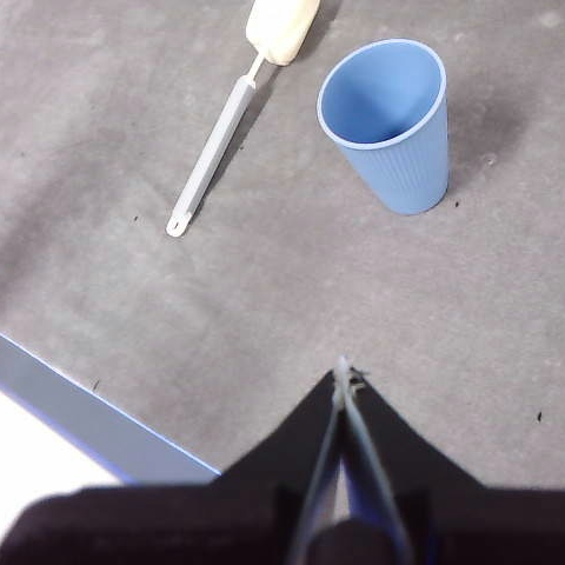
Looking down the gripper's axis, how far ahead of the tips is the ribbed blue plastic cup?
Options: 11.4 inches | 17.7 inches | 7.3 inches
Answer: 11.4 inches
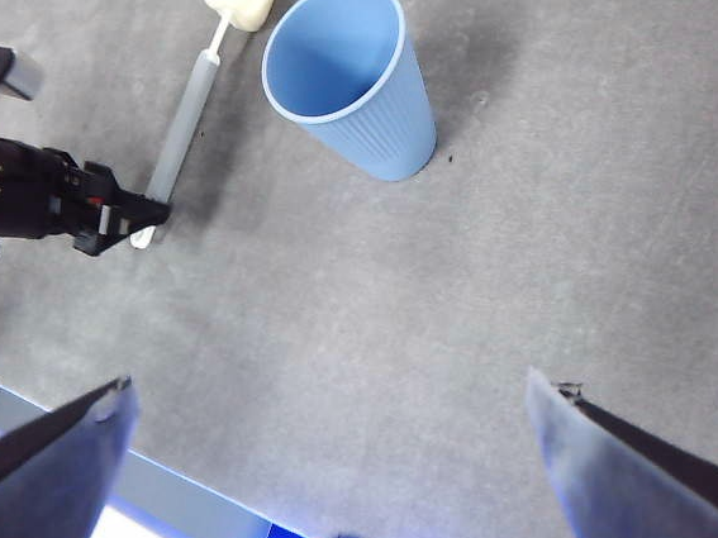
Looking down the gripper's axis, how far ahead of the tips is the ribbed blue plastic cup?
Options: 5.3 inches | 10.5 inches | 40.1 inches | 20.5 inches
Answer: 10.5 inches
